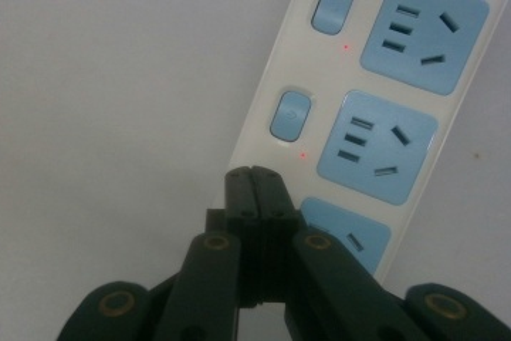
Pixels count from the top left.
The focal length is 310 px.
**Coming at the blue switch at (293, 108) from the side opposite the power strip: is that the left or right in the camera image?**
left

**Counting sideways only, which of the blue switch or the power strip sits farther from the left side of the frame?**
the power strip

